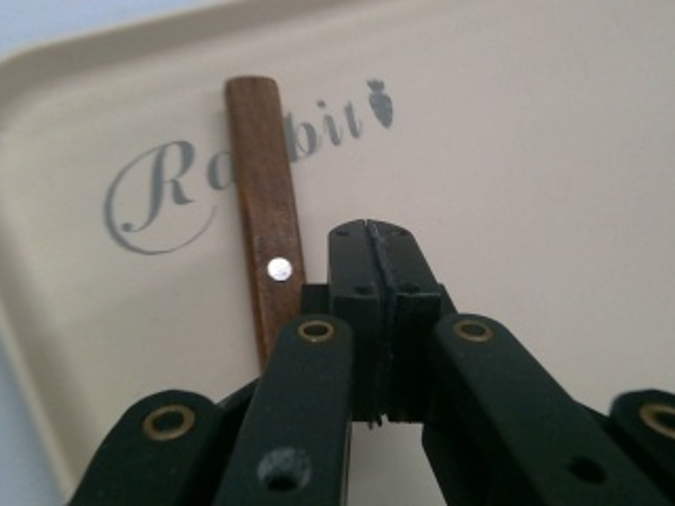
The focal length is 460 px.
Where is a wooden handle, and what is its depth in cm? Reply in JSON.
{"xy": [277, 273], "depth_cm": 10.4}
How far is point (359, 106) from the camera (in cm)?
15.6
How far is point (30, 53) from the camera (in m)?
0.12
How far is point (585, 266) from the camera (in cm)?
15.2
